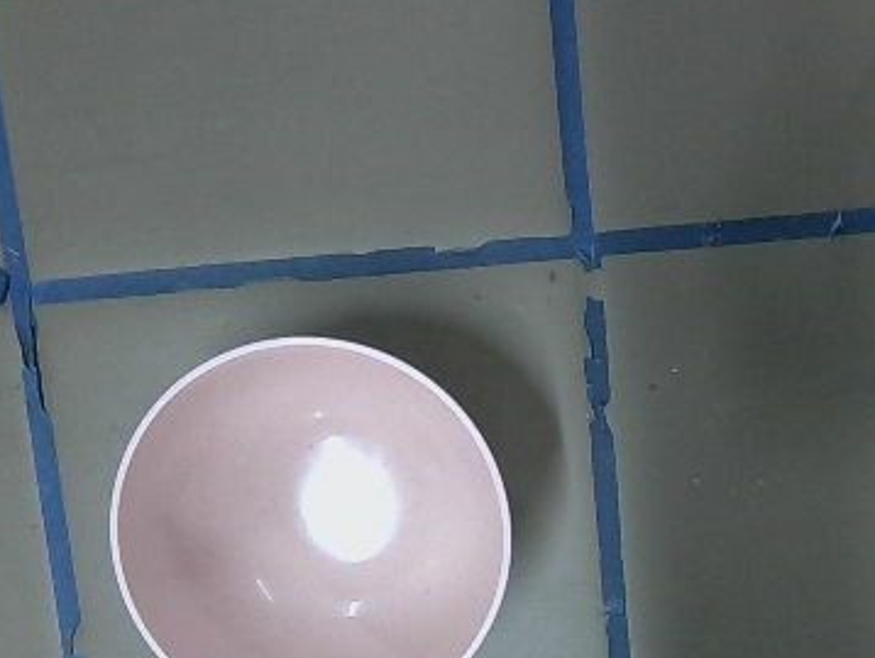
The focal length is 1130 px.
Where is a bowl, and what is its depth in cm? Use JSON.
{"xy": [314, 529], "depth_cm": 48.3}
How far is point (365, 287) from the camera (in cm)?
47.5
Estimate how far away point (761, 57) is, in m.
0.458
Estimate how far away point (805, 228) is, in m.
0.467
